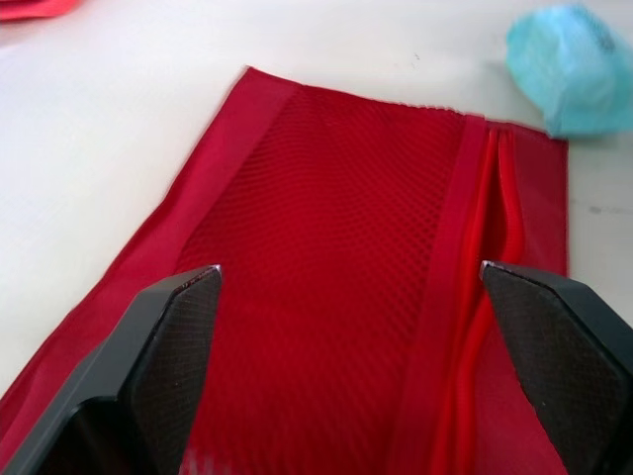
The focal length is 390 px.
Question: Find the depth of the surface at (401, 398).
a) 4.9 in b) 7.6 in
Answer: a

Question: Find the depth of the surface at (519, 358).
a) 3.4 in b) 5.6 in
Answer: a

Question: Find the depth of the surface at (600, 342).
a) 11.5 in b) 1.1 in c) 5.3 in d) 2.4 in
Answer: d

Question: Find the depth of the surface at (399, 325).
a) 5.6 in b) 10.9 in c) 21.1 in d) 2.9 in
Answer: a

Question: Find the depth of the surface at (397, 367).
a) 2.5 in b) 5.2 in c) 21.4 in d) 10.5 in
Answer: b

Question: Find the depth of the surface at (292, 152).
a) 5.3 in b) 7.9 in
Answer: b

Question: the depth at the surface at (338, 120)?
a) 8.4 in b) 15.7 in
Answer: a

